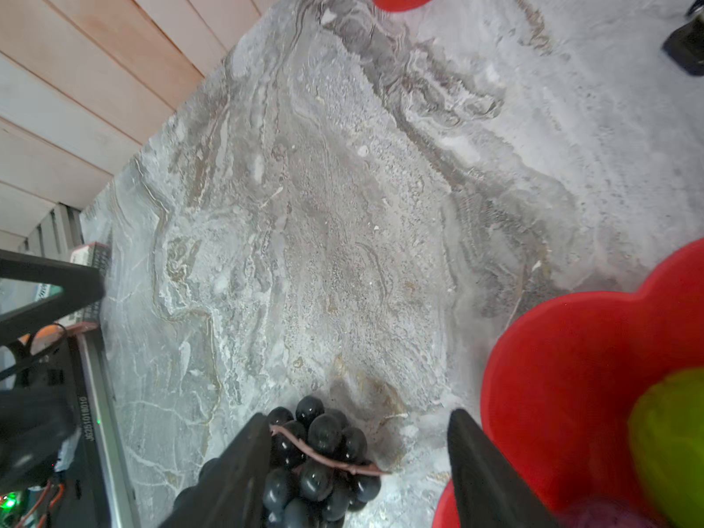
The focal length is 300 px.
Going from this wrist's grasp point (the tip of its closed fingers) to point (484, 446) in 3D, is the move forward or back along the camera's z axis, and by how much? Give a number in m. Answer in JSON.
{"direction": "back", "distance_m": 0.020}

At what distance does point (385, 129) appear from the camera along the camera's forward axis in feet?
0.83

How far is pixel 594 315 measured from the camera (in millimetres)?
129

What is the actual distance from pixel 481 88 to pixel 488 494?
25.0 cm

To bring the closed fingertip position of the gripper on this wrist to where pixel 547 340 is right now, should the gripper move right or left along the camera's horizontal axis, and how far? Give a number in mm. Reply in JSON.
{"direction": "right", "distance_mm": 88}

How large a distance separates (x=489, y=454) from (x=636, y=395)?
0.418 ft

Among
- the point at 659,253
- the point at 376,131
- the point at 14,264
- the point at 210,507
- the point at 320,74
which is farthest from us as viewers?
the point at 320,74

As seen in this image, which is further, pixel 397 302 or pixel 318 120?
pixel 318 120

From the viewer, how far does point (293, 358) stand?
0.754 feet

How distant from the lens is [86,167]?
0.43 meters

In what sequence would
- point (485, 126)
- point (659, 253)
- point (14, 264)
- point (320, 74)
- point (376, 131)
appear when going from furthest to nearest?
point (320, 74) → point (376, 131) → point (485, 126) → point (659, 253) → point (14, 264)

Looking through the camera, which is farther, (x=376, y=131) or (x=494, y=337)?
(x=376, y=131)

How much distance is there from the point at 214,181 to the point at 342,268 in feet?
0.61

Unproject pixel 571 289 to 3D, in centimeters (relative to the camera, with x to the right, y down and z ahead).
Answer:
(12.9, 1.4, 17.2)

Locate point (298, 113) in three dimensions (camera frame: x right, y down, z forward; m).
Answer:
(-0.054, -0.143, 0.299)

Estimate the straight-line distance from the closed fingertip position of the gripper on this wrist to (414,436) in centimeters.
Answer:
11.0

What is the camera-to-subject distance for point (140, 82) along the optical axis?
40.4cm

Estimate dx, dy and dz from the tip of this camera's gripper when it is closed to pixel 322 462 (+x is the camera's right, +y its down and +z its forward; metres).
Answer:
(-0.015, 0.044, 0.054)

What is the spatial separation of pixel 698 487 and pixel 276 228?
272 millimetres

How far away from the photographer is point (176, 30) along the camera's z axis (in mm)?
389

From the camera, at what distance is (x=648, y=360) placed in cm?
13.6

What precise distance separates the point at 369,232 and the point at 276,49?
258 mm

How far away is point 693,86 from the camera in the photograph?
0.17 meters

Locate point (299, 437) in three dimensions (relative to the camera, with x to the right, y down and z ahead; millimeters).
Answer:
(-29, 91, 168)

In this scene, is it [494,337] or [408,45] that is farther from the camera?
[408,45]

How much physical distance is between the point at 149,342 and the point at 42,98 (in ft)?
1.06

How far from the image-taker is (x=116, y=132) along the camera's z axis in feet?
1.40
